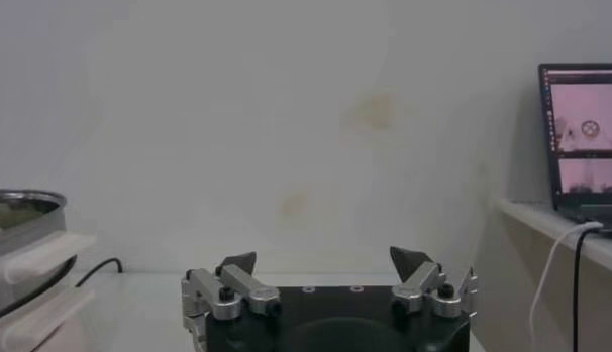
Q: Estimate, in the real 3D scene, the distance from the point at 154,226 to the point at 223,75. Measure in inches. Leave out the unit.
A: 12.9
Q: Estimate how far from the lens the point at 115,124 is. Measure in inches. Leave out the unit.
A: 24.5
Q: Between the point at 305,155 and the point at 501,59, how far is it, in inches? Leave out the unit.
A: 15.6
Q: In this picture, how far from the camera is the point at 36,219, in inches? Leave out the unit.
A: 13.0
Q: What's the camera depth reading for the point at 61,2, in inches? Leave out the unit.
A: 22.9
Q: what depth is the point at 305,155 at
Measure in inches. Leave out the unit.
A: 24.8
Q: is the point at 501,59 further away than 31 inches from cam
A: no
